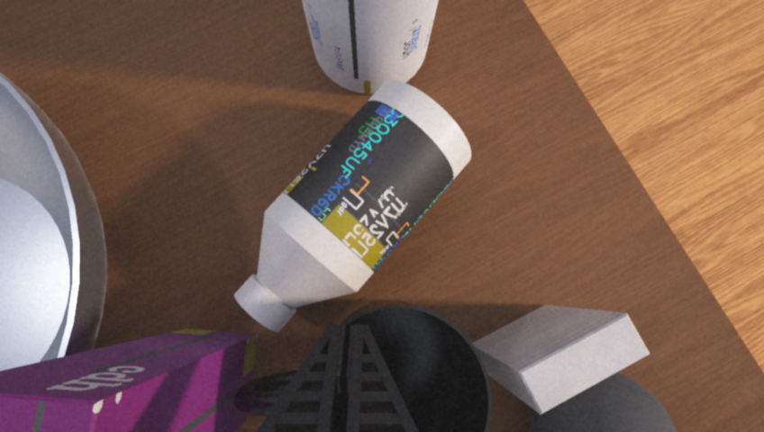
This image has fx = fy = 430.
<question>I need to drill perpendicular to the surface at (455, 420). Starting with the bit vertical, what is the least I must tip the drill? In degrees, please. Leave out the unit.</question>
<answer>90</answer>
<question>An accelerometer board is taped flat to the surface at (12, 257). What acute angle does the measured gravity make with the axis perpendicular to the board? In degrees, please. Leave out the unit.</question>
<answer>0</answer>
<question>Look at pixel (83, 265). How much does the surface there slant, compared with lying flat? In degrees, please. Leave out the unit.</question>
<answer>88</answer>
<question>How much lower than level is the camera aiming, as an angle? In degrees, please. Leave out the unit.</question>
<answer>81</answer>
